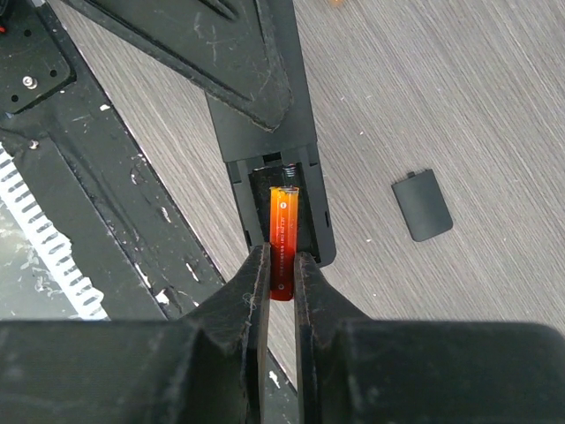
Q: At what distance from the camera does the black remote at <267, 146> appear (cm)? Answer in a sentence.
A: The distance from the camera to the black remote at <267, 146> is 14.7 centimetres.
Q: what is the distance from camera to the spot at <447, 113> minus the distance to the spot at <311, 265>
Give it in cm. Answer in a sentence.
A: With the spot at <311, 265> set to zero depth, the spot at <447, 113> sits at 21.5 centimetres.
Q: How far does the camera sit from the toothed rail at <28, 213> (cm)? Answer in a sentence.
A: As far as I can tell, the toothed rail at <28, 213> is 34.2 centimetres from the camera.
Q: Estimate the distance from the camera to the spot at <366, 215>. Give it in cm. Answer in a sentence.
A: The photo places the spot at <366, 215> at a depth of 33.9 centimetres.
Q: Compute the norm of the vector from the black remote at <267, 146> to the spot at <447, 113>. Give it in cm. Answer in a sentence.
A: Measured in 3D, the distance from the black remote at <267, 146> to the spot at <447, 113> is 24.8 centimetres.
